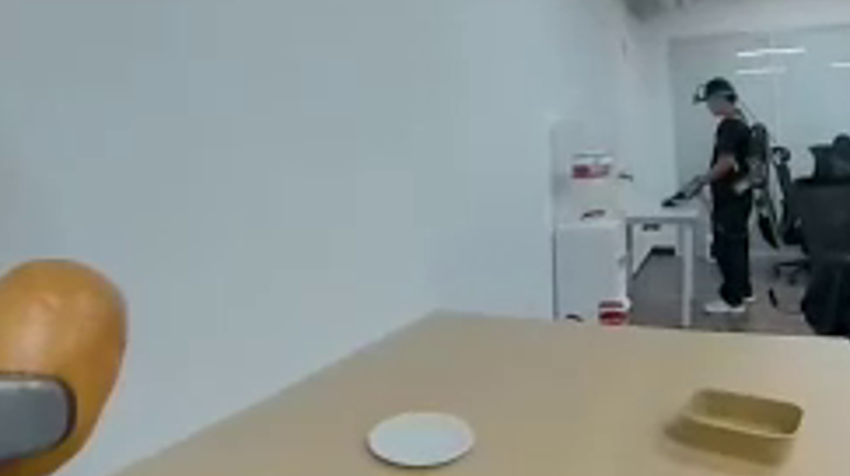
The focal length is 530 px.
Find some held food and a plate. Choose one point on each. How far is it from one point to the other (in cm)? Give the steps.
Held food: at (36, 358), depth ≈ 16.1 cm
Plate: at (425, 442), depth ≈ 71.9 cm
Difference in the image plane ≈ 32.9 cm
Depth difference = 71.9 − 16.1 = 55.8 cm
Total distance = √(difference in the image plane² + depth difference²) = √(32.9² + 55.8²) = 64.8 cm
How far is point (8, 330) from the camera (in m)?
0.163
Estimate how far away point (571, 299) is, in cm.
226.7
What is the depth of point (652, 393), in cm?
78.6
